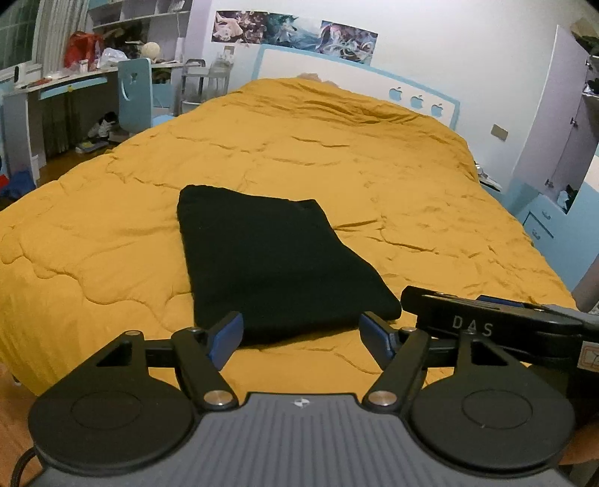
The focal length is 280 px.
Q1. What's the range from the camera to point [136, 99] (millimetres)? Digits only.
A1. 1064

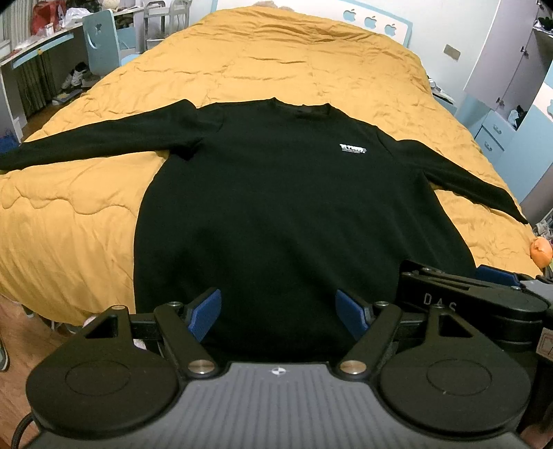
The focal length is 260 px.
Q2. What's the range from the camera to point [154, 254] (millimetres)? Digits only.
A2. 316

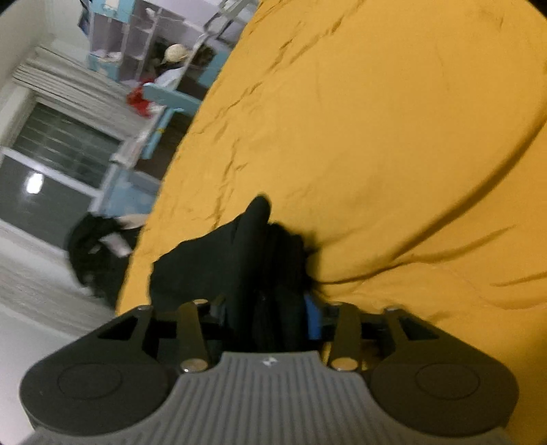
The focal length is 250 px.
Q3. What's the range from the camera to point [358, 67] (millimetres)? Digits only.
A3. 199

